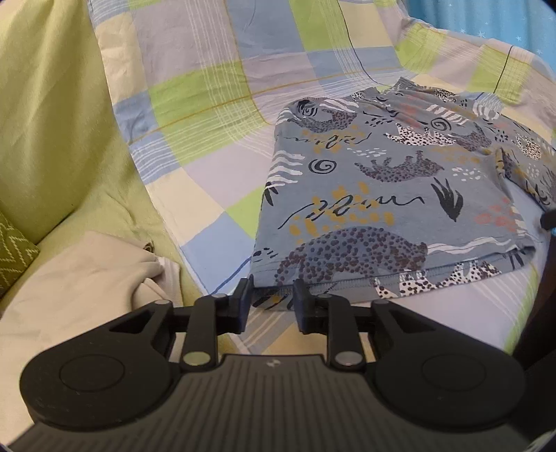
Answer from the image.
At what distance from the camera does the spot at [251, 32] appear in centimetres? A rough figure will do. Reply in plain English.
Looking through the camera, the spot at [251, 32] is about 39 centimetres away.
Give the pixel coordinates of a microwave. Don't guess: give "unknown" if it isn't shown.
unknown
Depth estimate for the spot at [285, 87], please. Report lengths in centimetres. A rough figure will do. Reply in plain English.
The z-distance from the camera to the spot at [285, 87] is 46 centimetres.
